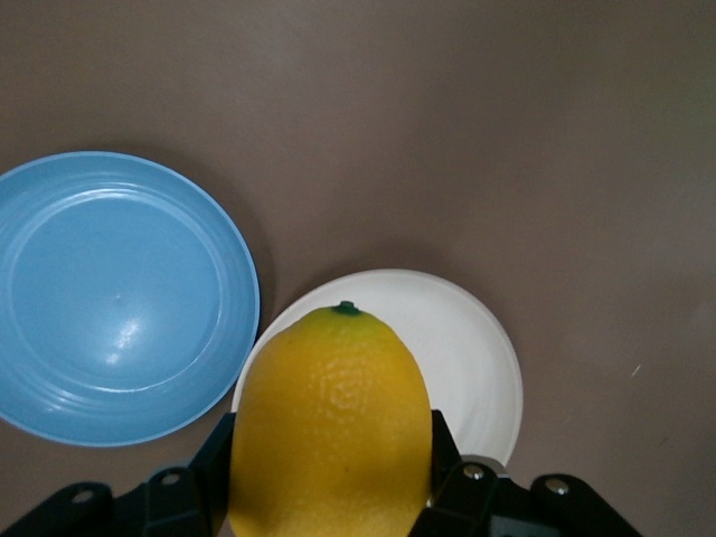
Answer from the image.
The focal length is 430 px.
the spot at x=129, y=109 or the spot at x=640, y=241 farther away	spot at x=640, y=241
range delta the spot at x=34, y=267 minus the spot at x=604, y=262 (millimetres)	-73
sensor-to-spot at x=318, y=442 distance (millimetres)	113
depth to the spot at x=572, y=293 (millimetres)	357
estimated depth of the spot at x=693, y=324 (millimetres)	380
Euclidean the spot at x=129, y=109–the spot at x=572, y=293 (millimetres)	359
